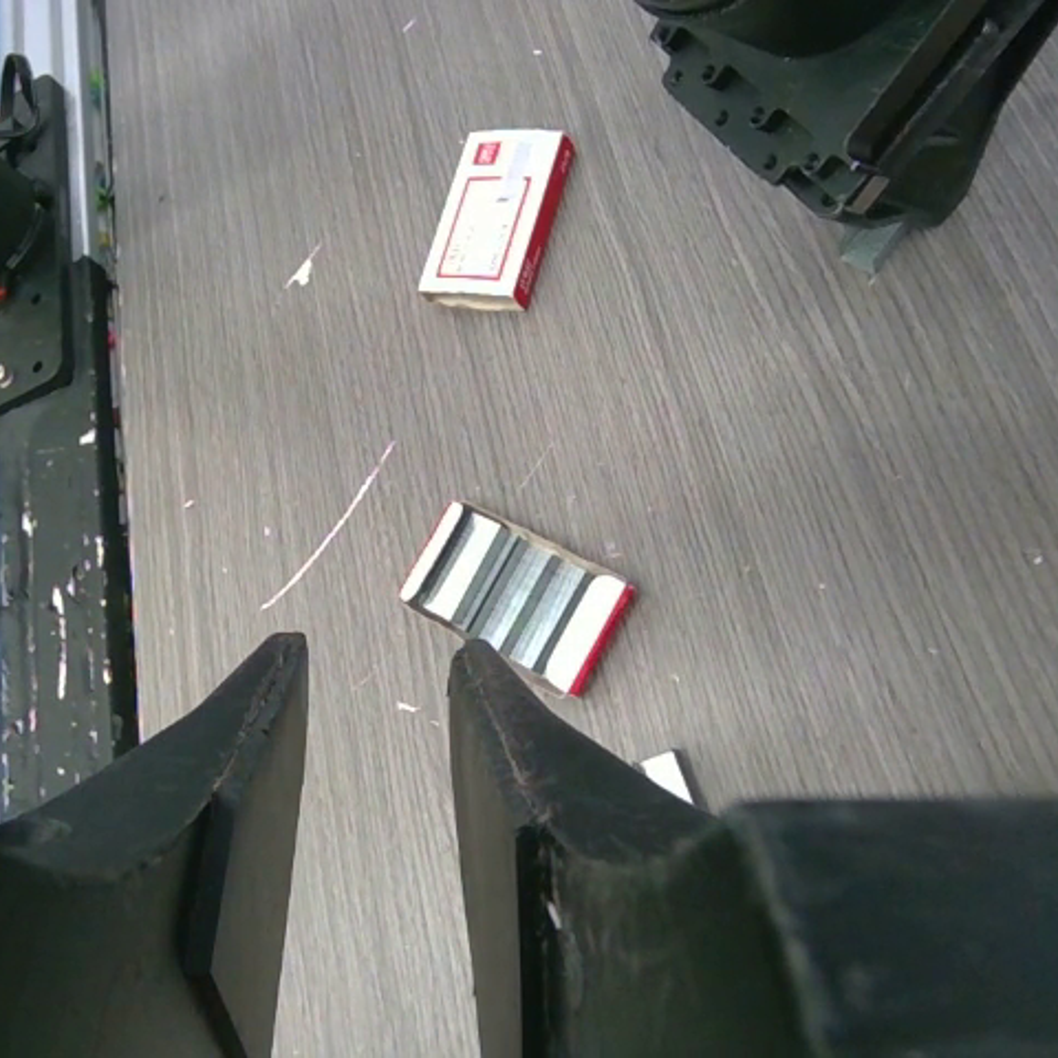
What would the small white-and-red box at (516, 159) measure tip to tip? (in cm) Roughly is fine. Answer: Probably 7 cm.
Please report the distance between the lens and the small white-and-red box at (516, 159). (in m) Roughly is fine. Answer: Depth: 0.35 m.
